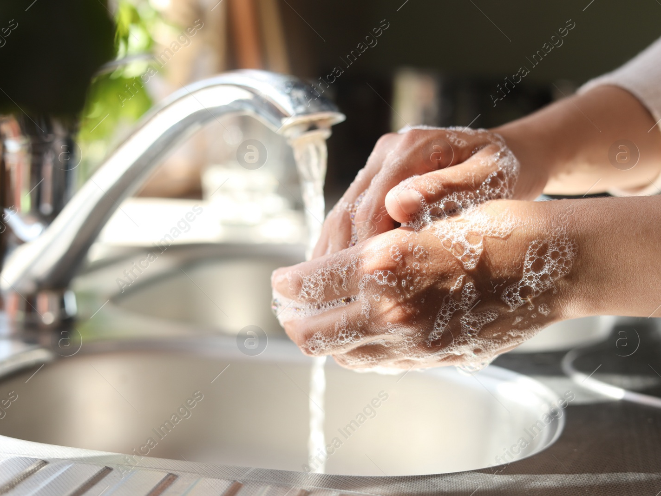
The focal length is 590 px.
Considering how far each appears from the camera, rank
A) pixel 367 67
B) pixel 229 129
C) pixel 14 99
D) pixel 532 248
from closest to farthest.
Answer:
pixel 532 248, pixel 14 99, pixel 229 129, pixel 367 67

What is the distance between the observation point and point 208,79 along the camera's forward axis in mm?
537

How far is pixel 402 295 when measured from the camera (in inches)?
14.1

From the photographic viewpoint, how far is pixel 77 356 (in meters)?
0.57

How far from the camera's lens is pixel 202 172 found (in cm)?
160

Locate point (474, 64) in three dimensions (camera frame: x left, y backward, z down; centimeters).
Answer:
(-44, -178, -55)

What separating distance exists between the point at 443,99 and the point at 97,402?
153cm

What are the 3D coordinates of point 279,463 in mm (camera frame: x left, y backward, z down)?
(51, -604, 219)

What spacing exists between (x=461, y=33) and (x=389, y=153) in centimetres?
147

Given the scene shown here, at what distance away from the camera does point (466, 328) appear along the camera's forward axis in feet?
1.22

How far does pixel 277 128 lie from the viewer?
0.48 m

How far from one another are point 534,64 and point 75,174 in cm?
148

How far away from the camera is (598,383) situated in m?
0.53

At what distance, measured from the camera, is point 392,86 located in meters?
1.86

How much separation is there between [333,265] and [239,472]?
14 centimetres

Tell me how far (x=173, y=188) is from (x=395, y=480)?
1297 millimetres

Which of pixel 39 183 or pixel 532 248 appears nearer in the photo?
pixel 532 248

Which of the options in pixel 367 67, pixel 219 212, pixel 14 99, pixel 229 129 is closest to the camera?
pixel 14 99

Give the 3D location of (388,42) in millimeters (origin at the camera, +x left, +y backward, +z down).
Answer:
(-178, -1812, -626)

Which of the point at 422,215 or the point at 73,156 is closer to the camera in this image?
the point at 422,215

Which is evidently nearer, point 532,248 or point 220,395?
point 532,248

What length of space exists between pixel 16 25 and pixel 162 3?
1039 millimetres

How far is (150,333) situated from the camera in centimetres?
62
